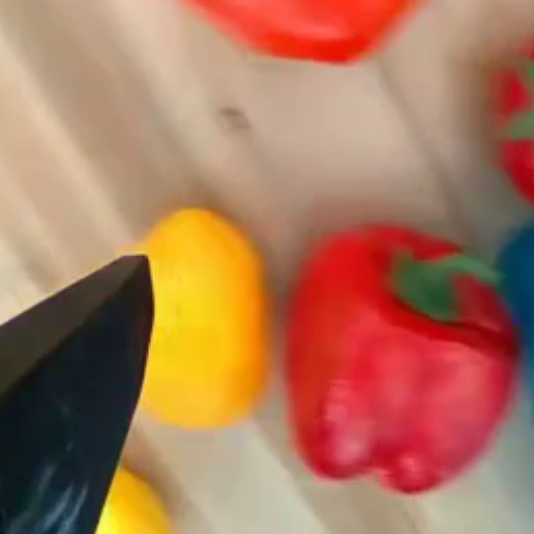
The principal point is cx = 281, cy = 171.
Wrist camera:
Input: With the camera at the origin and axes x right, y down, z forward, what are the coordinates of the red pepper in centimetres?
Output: [3.3, 5.5, 20.0]
